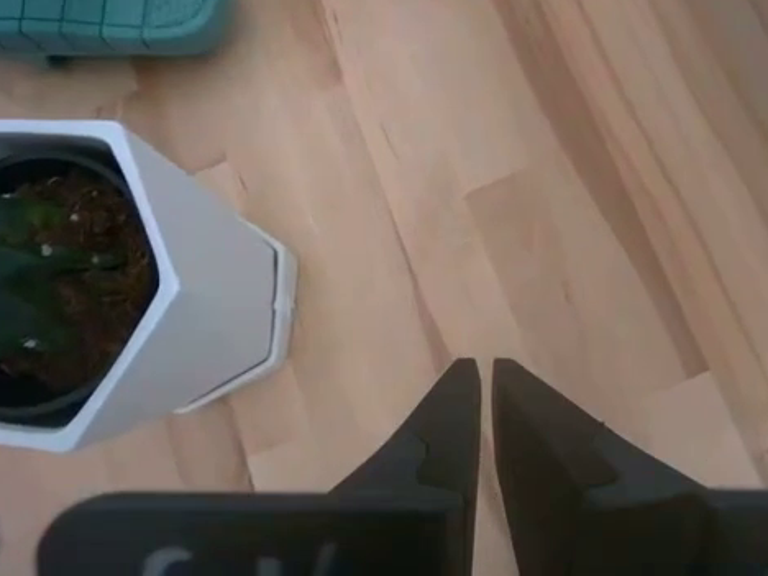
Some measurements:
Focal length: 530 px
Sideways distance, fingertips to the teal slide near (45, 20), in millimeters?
262 mm to the left.
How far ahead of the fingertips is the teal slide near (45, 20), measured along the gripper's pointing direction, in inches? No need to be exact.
11 in.
